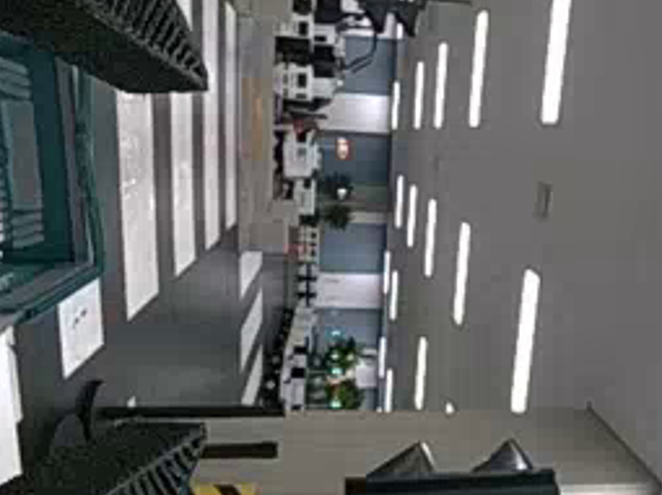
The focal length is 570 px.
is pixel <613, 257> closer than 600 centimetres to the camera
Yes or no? yes
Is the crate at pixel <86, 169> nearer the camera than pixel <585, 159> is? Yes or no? yes
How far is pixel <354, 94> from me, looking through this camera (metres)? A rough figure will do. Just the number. 12.73
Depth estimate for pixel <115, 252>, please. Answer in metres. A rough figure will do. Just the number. 3.10
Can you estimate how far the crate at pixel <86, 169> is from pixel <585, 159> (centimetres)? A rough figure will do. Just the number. 353
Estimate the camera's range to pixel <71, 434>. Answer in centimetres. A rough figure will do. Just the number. 255
